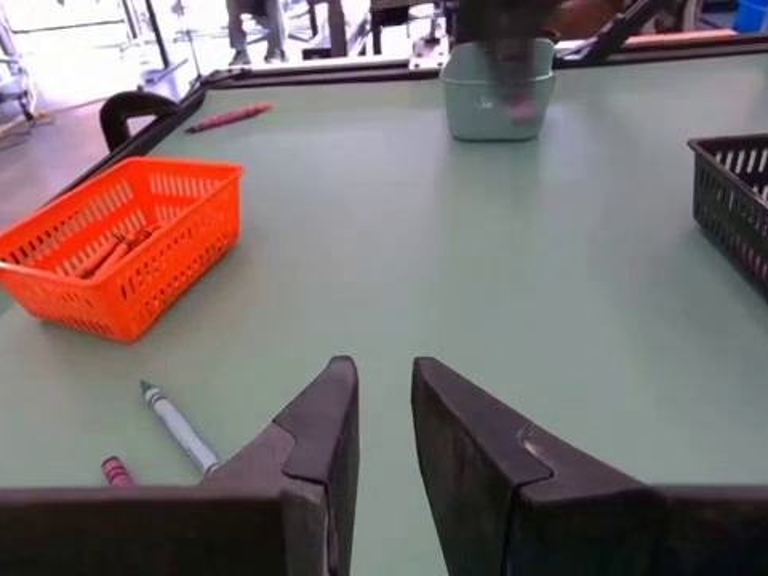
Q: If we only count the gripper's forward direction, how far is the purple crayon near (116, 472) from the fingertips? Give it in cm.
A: 11.2 centimeters
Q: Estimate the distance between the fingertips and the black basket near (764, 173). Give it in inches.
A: 14.7 inches
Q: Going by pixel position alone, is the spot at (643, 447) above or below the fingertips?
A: below
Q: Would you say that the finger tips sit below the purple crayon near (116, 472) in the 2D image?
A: no
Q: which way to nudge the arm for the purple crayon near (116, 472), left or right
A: left
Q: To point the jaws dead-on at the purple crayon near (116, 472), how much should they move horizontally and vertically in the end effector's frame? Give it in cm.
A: left: 12.0 centimeters, then down: 11.6 centimeters
